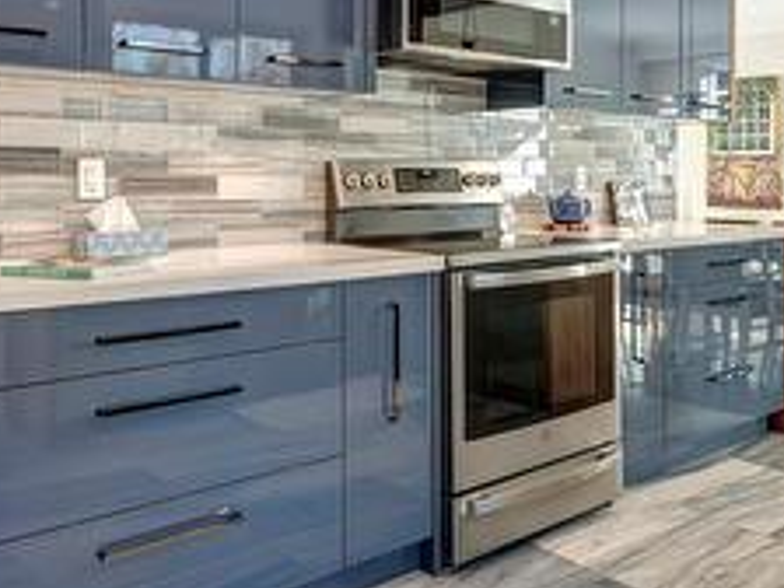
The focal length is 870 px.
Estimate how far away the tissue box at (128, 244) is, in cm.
210.8
